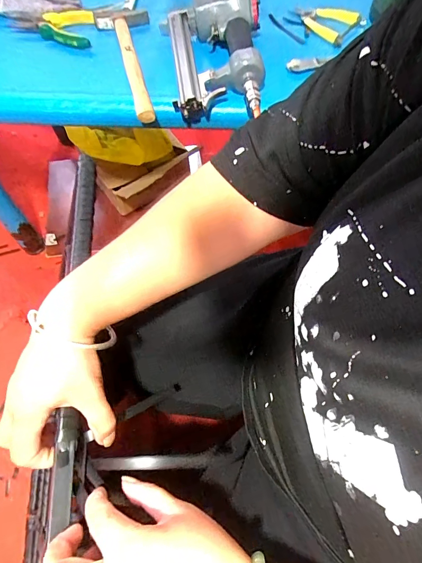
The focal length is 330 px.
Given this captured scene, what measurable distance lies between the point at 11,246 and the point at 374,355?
3.752ft

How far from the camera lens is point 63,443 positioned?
0.268 metres

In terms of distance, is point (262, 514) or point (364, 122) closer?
point (364, 122)

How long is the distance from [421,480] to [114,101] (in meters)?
0.626

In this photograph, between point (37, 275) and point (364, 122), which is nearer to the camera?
point (364, 122)

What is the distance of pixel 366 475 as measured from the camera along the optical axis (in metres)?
0.171

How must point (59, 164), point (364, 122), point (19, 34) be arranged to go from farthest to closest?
point (59, 164) → point (19, 34) → point (364, 122)

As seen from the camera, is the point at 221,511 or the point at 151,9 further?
the point at 151,9

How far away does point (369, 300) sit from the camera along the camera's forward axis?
0.623ft

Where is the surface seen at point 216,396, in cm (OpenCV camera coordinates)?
(0.8, 14.5, 40.4)

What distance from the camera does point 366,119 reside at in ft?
0.721

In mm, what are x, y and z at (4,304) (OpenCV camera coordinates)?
(-576, 70, 970)

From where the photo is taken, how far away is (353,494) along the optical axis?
0.183 metres

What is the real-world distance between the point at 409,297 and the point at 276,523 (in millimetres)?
232

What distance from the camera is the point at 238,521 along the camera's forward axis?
0.273 meters

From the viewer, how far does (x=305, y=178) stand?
265 millimetres

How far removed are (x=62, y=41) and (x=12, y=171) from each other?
2.217 feet

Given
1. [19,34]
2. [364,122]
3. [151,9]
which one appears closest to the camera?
[364,122]

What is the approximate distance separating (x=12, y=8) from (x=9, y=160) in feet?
1.960

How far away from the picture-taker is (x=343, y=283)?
0.206m

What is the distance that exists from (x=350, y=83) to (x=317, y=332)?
0.164 m

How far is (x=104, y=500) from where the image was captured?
0.779 feet

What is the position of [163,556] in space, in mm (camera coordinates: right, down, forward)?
(-29, 167, 191)
